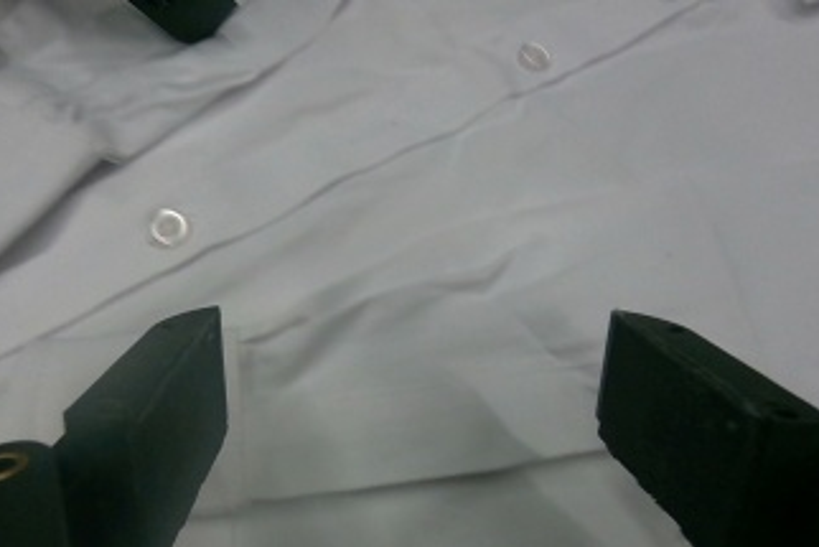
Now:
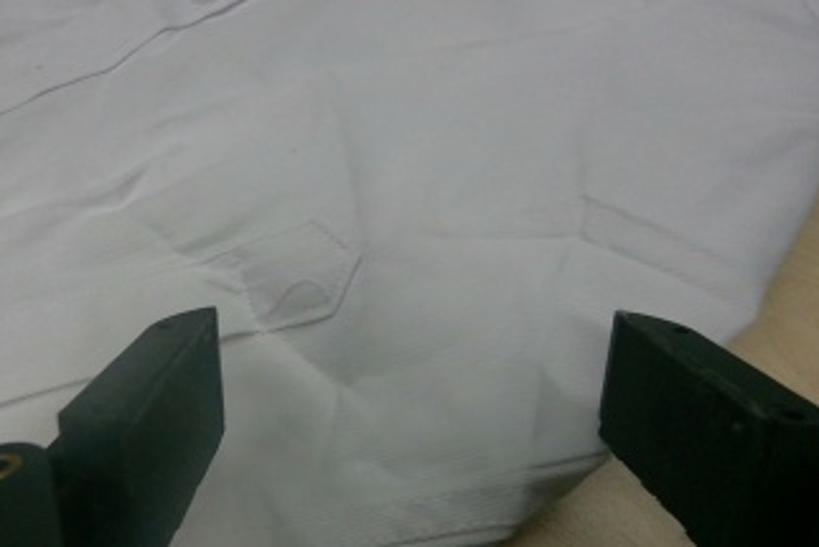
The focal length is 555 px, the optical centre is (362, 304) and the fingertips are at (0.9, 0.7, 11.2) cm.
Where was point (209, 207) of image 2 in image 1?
[579, 308]
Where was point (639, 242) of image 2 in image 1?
out of view
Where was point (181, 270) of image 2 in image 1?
[556, 373]
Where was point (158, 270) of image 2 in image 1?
[532, 370]
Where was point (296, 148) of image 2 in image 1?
[664, 255]
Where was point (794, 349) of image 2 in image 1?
out of view
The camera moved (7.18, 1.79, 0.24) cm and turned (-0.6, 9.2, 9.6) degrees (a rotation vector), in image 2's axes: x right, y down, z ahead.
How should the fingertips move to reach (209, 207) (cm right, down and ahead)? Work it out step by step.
Match in image 1: (579, 308)
Lens distortion: small
Without the rotation = (579, 308) rotated by (0.6, -9.2, -9.6) degrees = (479, 275)
Parallax in x = 479 - 209 = 270 px
Pixels from centre = 479 - 362 = 117 px
Depth = (focal length * move right - pixels from centre * move ahead) / parallax = (555 * 7.18 - 117 * 0.24) / 270 = (3984.9 - 28.08) / 270 = 3956.82 / 270 = 14.7 cm
Right of the camera = (x - centre x) * depth / focal length = (209 - 362) * 14.7 / 555 = -4.1 cm
Down from the camera = (y - centre y) * depth / focal length = (207 - 304) * 14.7 / 555 = -2.6 cm
Offset = (right, down, depth) - fingertips = (-4.1, -2.6, 14.7) - (0.9, 0.7, 11.2) = (-5.0, -3.3, 3.5) cm
Between the fingers? no
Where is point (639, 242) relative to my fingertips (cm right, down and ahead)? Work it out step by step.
Match in image 1: out of view, so can't triangulate
Depth ≈ 14.7 cm
Right of the camera = (x - centre x) * depth / focal length = (639 - 362) * 14.7 / 555 = 7.3 cm
Down from the camera = (y - centre y) * depth / focal length = (242 - 304) * 14.7 / 555 = -1.6 cm
Offset = (right, down, depth) - fingertips = (7.3, -1.6, 14.7) - (0.9, 0.7, 11.2) = (6.4, -2.3, 3.5) cm
Between the fingers? no
